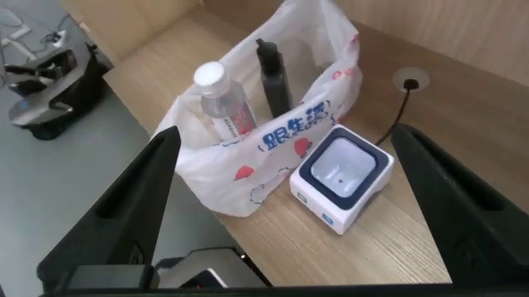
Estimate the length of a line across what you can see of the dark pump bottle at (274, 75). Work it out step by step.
True size ≈ 3.8 cm
Edge pixels: (261, 79), (285, 73)
Apparent size = sqrt((285 - 261)^2 + (79 - 73)^2) = 25 px
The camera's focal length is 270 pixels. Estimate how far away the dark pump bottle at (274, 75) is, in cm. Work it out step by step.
Distance = focal length * true size / apparent size = 270 * 3.8 / 25 = 41.0 cm
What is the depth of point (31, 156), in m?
1.62
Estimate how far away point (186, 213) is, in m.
1.25
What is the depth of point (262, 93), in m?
0.48
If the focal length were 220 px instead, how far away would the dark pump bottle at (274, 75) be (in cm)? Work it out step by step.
Distance = focal length * true size / apparent size = 220 * 3.8 / 25 = 33.4 cm
